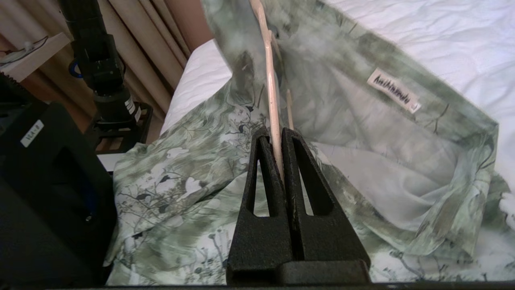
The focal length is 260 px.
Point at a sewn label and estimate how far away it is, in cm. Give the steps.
Position in the image: (29, 137)
Edges: (23, 144), (41, 122)
Apparent size = sqrt((41 - 23)**2 + (144 - 122)**2) = 28 px
Real size ~ 3.2 cm
Depth = focal length * real size / apparent size = 260 * 3.2 / 28 = 29.7 cm
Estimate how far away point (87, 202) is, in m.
0.420
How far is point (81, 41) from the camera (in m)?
0.470
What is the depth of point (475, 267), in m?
0.198
